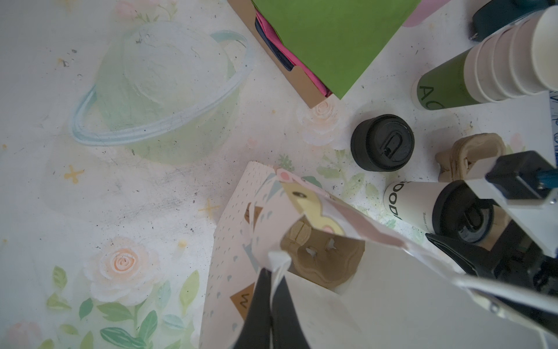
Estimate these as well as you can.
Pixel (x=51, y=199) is 0.00 m above the table.
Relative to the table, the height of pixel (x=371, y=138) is 0.04 m.
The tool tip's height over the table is 0.23 m.
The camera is 0.32 m above the table.
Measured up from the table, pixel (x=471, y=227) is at 0.12 m.
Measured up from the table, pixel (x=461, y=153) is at 0.06 m.
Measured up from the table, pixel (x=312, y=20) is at 0.05 m.
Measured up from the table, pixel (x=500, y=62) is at 0.13 m.
